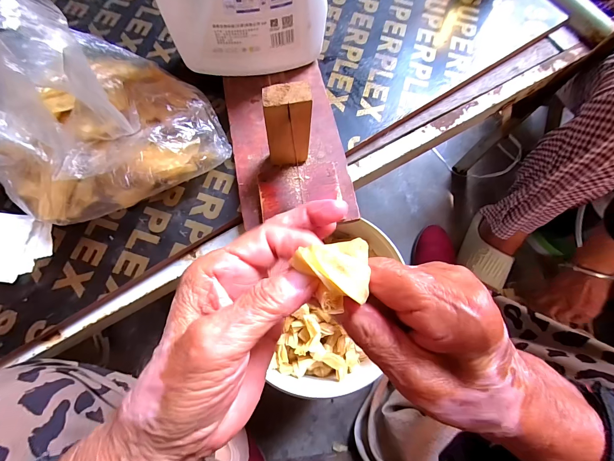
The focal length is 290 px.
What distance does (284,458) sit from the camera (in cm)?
56.9

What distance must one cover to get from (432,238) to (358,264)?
60.2 centimetres

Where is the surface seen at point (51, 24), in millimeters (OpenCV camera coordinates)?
(-141, -114, 160)

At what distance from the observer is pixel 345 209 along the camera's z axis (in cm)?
16.9

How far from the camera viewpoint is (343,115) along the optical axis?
1.148ft

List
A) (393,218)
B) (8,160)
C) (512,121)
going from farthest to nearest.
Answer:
(393,218) → (512,121) → (8,160)

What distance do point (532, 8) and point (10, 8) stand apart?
57.6cm

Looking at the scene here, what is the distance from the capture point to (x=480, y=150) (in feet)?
2.173

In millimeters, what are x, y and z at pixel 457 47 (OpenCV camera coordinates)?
(201, -244, 389)

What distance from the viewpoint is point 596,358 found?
258mm

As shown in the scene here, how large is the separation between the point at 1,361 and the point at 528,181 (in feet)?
2.356

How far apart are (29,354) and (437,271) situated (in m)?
0.364

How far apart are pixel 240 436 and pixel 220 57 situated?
54.9cm

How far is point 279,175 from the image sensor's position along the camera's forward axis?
295 millimetres

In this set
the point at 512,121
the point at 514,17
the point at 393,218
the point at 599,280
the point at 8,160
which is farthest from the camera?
the point at 393,218

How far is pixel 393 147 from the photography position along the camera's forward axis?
0.354 m

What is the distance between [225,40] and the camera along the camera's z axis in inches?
11.63

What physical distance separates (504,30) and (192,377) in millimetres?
539

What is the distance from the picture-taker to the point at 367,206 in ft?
2.378

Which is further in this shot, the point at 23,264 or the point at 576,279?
the point at 576,279

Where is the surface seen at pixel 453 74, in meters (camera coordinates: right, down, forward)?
(0.189, -0.201, 0.375)

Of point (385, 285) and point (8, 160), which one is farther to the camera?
point (8, 160)

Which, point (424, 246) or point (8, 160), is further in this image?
point (424, 246)
